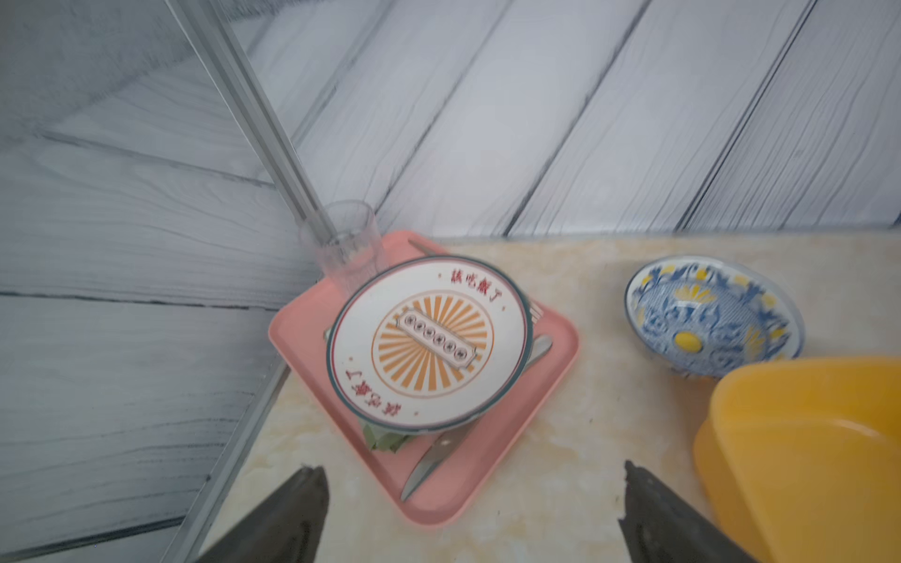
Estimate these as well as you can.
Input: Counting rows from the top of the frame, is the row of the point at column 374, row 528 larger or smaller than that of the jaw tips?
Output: The row number is larger for the point at column 374, row 528.
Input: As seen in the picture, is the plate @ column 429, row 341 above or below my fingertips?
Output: The plate @ column 429, row 341 appears above the fingertips in the picture.
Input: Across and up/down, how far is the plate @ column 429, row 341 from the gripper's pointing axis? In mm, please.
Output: Aligning the claw with the plate @ column 429, row 341 in the gripper frame takes 28 mm left and 88 mm down.
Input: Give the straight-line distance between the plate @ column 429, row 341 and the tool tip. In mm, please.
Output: From the end effector fingertips to the plate it is 210 mm.
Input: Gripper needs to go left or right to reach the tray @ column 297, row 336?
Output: To bring the tool in line with the tray, nudge it left.
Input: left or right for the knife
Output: For alignment with the knife, the direction of travel is left.
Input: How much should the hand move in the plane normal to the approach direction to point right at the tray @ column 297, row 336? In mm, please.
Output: The alignment correction needed for the tray @ column 297, row 336 in gripper coordinates is 180 mm left and 113 mm down.
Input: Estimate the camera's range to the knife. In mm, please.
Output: Along the camera's viewing axis, the knife is 246 mm out.
